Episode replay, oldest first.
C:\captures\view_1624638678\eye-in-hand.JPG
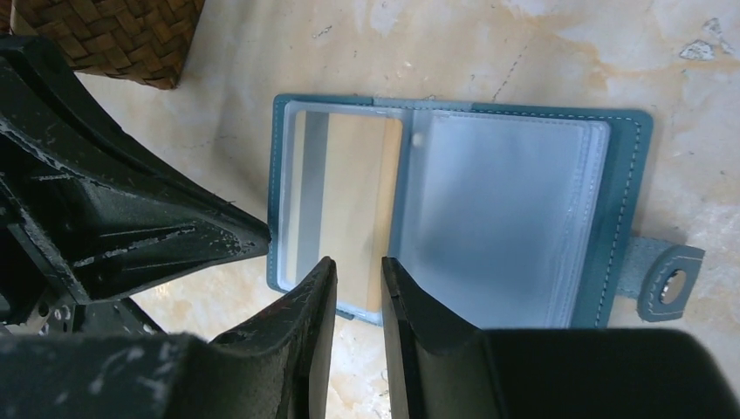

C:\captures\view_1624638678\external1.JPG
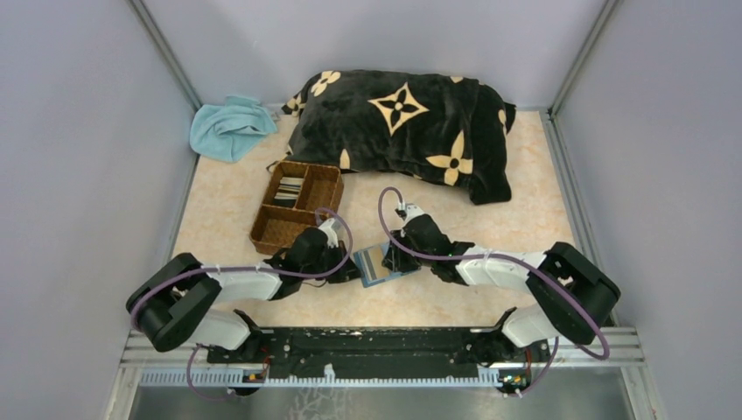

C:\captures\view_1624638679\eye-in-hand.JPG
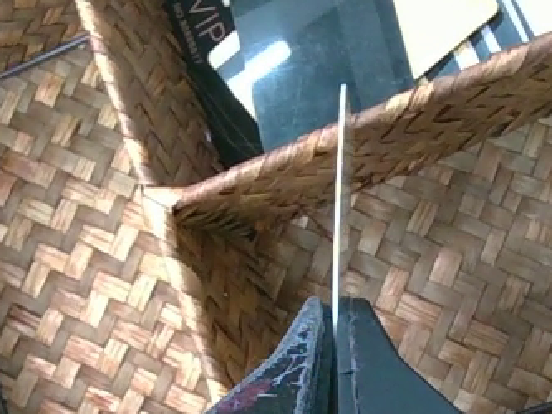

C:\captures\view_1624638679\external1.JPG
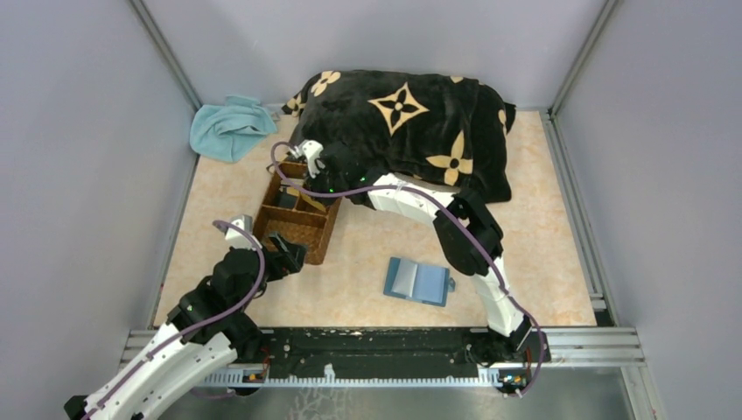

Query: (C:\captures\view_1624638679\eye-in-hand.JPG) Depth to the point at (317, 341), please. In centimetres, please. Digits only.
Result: 11.5
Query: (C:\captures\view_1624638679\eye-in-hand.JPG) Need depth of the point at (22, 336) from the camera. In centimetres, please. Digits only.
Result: 27.6
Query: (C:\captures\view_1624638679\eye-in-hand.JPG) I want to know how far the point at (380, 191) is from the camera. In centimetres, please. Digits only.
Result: 24.7
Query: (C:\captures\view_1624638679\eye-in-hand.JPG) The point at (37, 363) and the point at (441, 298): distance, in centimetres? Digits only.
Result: 15.0
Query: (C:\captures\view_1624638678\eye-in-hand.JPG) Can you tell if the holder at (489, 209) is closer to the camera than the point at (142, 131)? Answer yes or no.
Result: yes
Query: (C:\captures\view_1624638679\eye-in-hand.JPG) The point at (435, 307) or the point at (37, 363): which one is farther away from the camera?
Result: point at (37, 363)
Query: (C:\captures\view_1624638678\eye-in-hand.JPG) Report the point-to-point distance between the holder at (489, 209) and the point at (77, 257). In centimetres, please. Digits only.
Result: 16.9
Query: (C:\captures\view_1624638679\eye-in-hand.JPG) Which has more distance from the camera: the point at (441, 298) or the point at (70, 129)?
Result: point at (70, 129)
